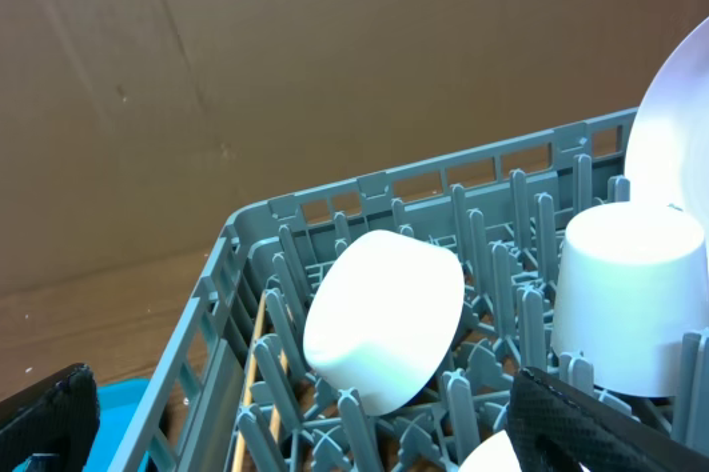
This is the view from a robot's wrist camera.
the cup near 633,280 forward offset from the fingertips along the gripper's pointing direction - 10.5 centimetres.
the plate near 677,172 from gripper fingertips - 34.1 centimetres.
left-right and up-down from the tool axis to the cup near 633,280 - 15.7 centimetres to the right, 3.5 centimetres down.
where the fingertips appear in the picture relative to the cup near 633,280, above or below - Below.
